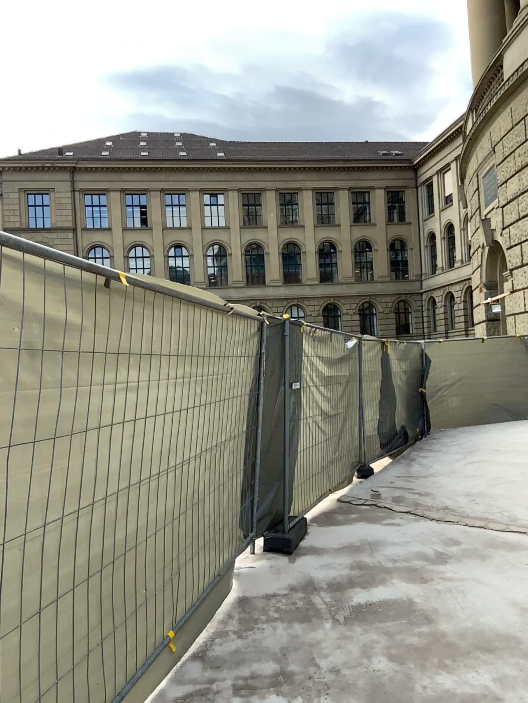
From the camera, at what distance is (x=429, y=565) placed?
4430mm

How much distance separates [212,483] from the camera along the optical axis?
12.6ft

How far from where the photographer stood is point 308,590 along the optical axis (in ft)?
13.1

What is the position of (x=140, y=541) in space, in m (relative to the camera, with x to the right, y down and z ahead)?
(-0.58, 0.90, 2.75)

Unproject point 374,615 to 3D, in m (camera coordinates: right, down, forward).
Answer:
(0.66, 1.62, 3.57)

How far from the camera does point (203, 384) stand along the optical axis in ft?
11.7

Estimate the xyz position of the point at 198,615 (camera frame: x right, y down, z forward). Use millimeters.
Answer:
(-402, 1595, 3523)

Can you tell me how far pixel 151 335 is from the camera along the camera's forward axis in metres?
2.75

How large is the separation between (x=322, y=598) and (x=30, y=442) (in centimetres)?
260

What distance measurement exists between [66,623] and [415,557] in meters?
3.19

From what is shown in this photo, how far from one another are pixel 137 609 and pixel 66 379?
1.29 meters

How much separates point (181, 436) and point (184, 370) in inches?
14.3

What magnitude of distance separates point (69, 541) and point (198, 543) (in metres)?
1.55

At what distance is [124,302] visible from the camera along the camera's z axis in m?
2.48

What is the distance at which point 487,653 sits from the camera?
3.08 metres

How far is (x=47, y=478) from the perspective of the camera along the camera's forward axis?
2.00 m

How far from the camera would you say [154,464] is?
2.86 metres
